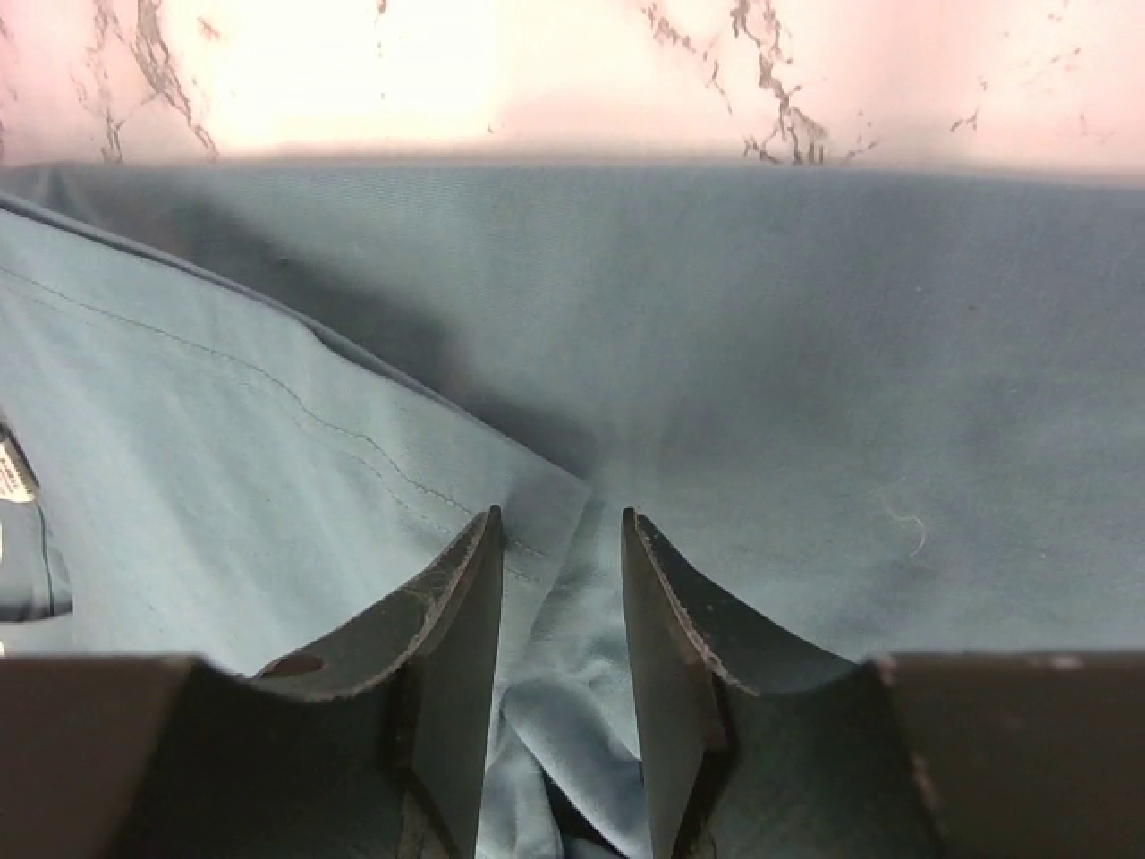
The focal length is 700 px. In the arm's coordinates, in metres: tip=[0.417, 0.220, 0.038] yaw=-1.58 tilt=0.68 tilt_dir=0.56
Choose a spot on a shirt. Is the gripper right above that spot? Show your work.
Shirt: pixel (805, 358)
Where the gripper would land: (582, 506)
Gap right in the picture ≈ 0.046 m
Gap up in the picture ≈ 0.037 m
Picture right, in the arm's axes = (cos(yaw), sin(yaw)) = (cos(-1.58), sin(-1.58)) = (-0.009, -1.000)
Picture up, in the arm's axes = (-sin(yaw), cos(yaw)) = (1.000, -0.009)
Move = gap right × picture right + gap up × picture up = 0.046 × (-0.009, -1.000) + 0.037 × (1.000, -0.009) = (0.037, -0.046) m
Goal = tip + move = (0.417, 0.220) + (0.037, -0.046) = (0.454, 0.174) m
Distance to move = √(0.037² + (-0.046)²) = 0.059 m
Lined up (within 0.02 m)? 0.059 ≥ 0.02, so no
